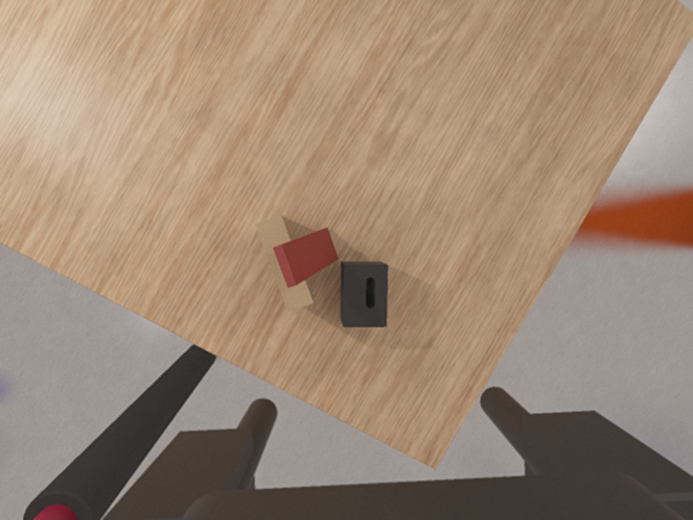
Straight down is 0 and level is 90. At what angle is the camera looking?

About 7 degrees.

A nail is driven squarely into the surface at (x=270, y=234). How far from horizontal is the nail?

About 90 degrees.

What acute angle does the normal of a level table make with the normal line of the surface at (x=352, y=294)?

About 0 degrees.

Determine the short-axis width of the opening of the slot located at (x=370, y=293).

About 0.5 inches.

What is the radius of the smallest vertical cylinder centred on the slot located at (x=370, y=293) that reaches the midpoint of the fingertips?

About 2.1 inches.

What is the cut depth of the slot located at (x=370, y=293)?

About 0.9 inches.

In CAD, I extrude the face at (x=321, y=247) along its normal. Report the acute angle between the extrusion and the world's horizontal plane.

About 26 degrees.

